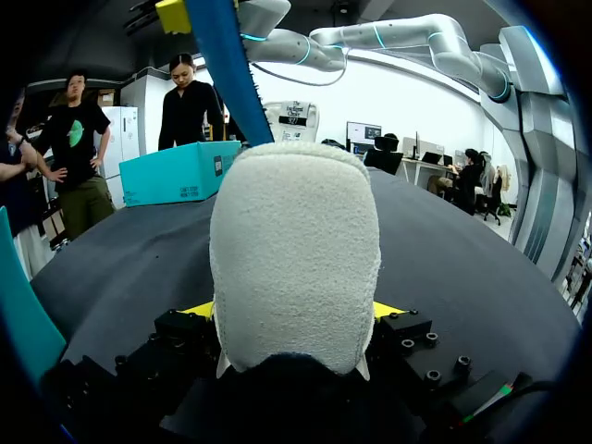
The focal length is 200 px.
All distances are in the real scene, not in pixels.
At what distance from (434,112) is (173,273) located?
420.3cm

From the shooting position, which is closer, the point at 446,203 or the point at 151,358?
the point at 151,358

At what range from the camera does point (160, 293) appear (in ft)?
0.49

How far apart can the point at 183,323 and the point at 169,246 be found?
0.22 m

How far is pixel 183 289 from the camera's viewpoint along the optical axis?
0.526 feet

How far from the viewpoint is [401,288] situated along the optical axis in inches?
6.31

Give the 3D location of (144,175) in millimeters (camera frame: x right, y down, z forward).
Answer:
(-393, -135, 390)

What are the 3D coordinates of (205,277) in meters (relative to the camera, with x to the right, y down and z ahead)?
(-0.090, 0.052, 0.179)

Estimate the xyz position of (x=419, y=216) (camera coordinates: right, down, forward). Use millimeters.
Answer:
(243, -19, 325)

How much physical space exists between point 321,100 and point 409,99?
1.63 meters

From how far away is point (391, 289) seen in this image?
161mm

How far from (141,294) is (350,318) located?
0.654 ft

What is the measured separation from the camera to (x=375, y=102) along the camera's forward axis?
8.440ft

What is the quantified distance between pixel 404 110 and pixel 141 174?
12.149 feet

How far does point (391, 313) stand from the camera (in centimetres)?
7.5

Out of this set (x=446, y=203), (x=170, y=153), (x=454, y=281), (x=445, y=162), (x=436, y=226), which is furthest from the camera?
(x=445, y=162)

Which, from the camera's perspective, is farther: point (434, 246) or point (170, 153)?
point (170, 153)

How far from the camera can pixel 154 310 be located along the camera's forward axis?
13.0cm

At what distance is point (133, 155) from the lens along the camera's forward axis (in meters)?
2.15

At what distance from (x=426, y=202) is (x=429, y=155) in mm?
2974

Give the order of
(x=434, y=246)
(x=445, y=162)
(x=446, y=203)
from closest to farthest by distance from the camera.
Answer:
(x=434, y=246) < (x=446, y=203) < (x=445, y=162)

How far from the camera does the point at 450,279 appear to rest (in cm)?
15.9

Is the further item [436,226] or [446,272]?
[436,226]
